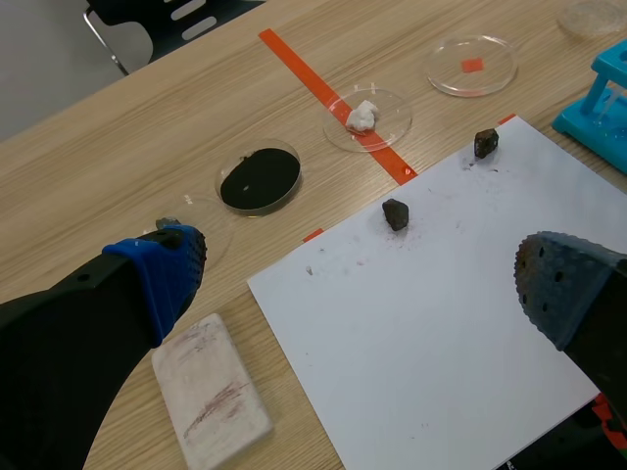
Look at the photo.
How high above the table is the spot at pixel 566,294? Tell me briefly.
Its height is 19.8 centimeters.
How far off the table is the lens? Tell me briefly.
The camera is at 29.0 centimeters.
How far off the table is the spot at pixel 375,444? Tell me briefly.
Its height is 0.0 centimeters.
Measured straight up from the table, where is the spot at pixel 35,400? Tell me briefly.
It's 23.5 centimeters up.
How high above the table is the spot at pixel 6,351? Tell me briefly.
It's 24.4 centimeters up.
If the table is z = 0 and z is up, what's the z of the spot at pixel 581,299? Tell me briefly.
It's 20.2 centimeters up.
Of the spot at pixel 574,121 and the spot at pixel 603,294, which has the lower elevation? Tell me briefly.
The spot at pixel 574,121 is lower.
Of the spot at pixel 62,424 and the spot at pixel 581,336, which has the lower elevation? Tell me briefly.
It's the spot at pixel 581,336.
